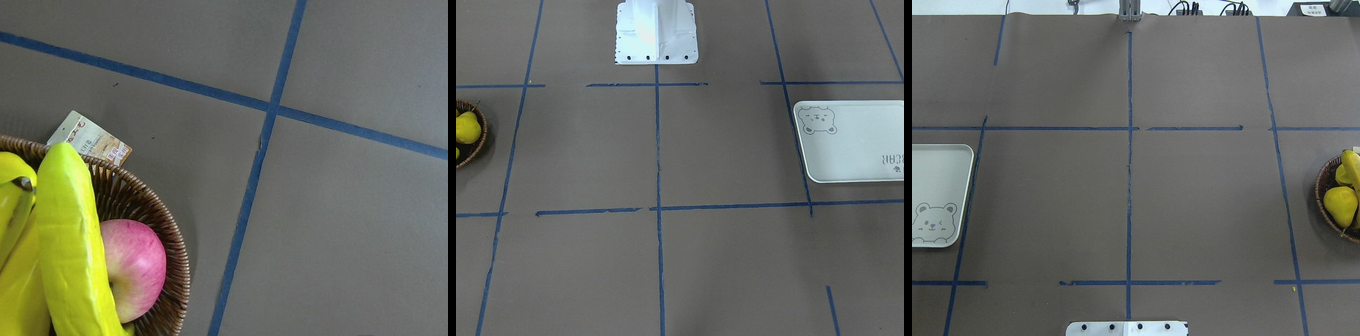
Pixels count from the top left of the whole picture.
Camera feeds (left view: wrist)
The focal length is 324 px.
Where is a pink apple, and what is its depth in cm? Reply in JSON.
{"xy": [137, 263], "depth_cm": 24.6}
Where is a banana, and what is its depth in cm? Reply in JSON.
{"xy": [70, 238], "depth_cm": 20.0}
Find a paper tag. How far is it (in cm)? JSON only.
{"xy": [87, 140], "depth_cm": 31.6}
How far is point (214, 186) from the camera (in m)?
0.326
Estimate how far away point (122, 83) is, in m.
0.325
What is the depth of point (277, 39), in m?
0.327
